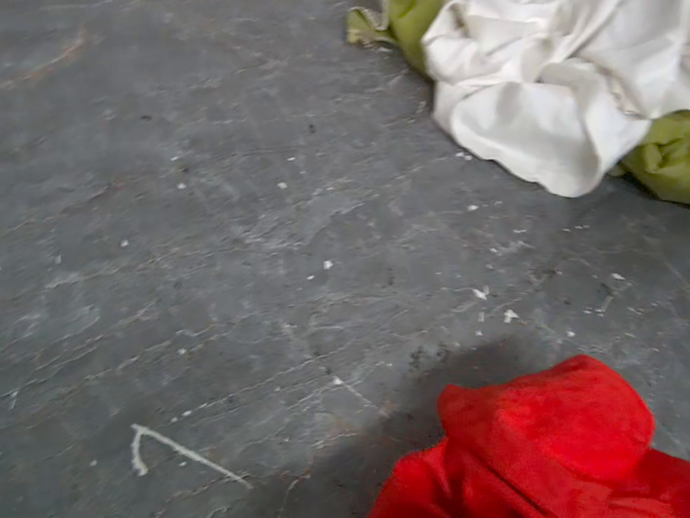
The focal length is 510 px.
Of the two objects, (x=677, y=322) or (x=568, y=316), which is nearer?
(x=568, y=316)

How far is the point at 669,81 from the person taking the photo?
42.5 cm

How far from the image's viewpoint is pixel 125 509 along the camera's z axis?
0.239 meters

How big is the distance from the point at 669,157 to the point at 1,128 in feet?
1.682

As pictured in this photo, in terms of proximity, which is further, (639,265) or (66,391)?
(639,265)

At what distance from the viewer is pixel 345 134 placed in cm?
42.8

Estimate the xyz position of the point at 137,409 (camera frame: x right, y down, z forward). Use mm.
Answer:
(-114, 77, 267)

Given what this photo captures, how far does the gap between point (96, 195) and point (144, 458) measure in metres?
0.168

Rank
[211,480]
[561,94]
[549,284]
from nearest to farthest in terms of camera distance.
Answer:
[211,480] → [549,284] → [561,94]

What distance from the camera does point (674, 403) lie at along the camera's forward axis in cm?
36.9

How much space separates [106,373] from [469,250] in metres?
0.265

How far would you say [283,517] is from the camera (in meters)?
0.258

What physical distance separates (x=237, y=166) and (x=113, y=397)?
0.181 meters

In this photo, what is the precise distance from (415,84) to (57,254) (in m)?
0.339

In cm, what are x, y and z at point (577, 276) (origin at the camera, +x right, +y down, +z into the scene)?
(17.6, 1.4, 41.2)

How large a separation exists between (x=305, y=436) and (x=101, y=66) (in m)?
0.310

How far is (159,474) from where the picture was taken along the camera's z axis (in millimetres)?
252

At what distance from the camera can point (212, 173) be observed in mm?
368

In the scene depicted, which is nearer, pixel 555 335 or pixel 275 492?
pixel 275 492

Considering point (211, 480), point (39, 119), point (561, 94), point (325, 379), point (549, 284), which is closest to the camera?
point (211, 480)

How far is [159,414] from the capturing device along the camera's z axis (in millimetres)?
269

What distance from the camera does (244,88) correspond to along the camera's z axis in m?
0.424

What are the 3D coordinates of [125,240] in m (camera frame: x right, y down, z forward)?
(-0.142, -0.011, 0.319)
